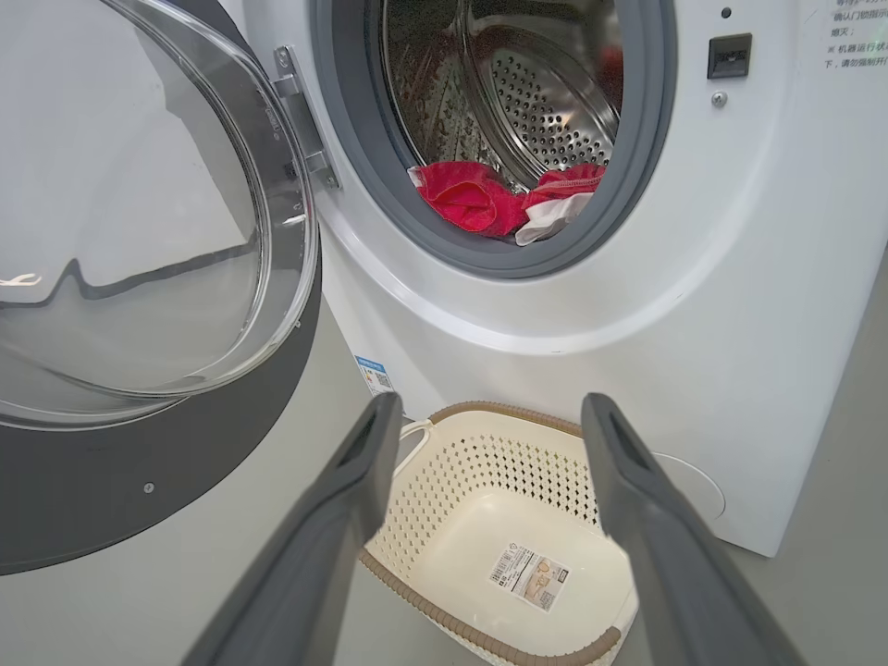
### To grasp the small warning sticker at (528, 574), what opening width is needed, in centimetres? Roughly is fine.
5 centimetres

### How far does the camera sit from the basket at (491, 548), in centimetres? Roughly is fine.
57 centimetres

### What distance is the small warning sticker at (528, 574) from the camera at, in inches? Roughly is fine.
21 inches

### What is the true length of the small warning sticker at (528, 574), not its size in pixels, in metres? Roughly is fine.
0.08 metres

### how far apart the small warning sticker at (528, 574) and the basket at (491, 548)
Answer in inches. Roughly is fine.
2 inches

